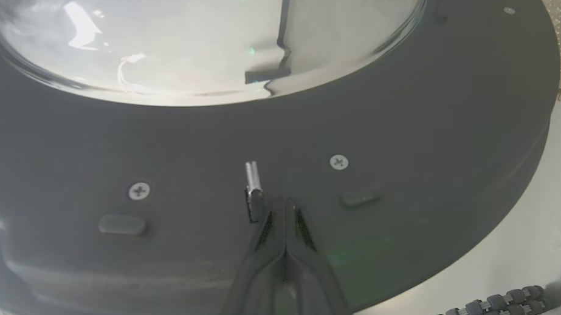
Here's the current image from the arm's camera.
**So how far away from us is the washing machine door located at (x=253, y=139) in this picture (meters)?**
0.120 meters

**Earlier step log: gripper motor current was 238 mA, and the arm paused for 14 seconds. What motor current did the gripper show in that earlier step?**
238 mA

**I need to know which is nearer the camera, pixel (x=393, y=62) or pixel (x=210, y=164).**
Pixel (x=210, y=164)

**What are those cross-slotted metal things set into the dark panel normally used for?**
fastening parts together

**Tell me the distance from the camera to pixel (x=105, y=124). I need it in meters.**
0.120 meters

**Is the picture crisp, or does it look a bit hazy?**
a bit hazy and soft

**Which is nearest the camera out of pixel (x=554, y=314) and pixel (x=369, y=76)?**
Pixel (x=369, y=76)

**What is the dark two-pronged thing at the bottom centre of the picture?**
the gripper's fingers

